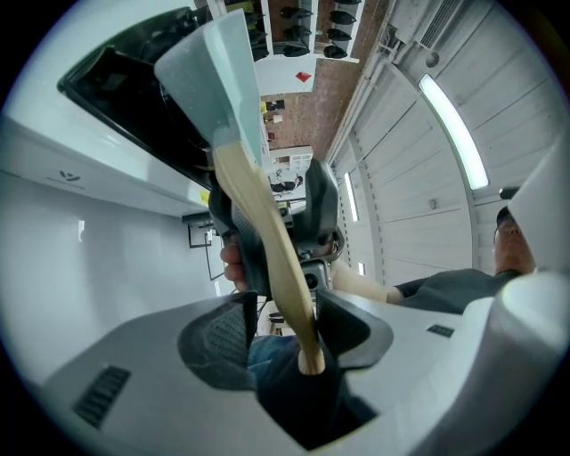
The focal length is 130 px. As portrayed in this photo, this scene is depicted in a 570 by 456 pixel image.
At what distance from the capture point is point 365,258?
2.890 m

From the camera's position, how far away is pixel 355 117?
190.5 centimetres

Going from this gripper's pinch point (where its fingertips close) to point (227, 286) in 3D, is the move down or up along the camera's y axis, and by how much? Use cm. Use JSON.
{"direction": "down", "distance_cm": 8.4}

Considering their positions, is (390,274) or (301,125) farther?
(301,125)

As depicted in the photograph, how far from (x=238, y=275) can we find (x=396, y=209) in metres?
2.613

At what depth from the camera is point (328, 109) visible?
6.944 ft

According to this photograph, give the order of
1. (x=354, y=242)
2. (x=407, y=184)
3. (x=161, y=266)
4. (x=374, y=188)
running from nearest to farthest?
(x=161, y=266) < (x=407, y=184) < (x=374, y=188) < (x=354, y=242)

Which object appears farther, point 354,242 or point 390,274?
point 354,242

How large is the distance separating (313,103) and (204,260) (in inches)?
121.61

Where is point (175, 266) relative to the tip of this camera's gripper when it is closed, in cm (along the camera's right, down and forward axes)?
(-15.4, -0.1, 3.7)

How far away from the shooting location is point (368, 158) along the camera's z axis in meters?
2.370

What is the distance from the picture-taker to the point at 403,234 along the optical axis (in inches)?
69.59

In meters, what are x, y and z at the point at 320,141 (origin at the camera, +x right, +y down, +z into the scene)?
(0.944, -2.310, 3.152)

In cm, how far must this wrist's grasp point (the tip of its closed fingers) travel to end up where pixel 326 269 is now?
4.4

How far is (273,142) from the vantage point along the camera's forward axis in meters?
3.064

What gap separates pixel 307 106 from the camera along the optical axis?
2.062m

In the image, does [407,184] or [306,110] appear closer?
[407,184]

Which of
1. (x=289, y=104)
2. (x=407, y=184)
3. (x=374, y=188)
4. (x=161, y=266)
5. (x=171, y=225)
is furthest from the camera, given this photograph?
(x=374, y=188)

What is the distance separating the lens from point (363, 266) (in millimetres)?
2806

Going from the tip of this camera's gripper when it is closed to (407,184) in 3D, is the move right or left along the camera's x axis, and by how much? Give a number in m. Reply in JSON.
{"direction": "right", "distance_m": 1.818}

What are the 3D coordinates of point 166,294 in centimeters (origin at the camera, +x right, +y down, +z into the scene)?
(-14.5, 8.2, 12.3)

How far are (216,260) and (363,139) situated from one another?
11.168 ft

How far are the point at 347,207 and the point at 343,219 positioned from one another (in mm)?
514

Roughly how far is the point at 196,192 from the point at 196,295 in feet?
0.543

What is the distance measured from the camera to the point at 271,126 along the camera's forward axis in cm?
253.6

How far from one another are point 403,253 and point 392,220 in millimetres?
604

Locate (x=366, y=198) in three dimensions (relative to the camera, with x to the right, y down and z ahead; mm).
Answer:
(1707, -622, 2522)
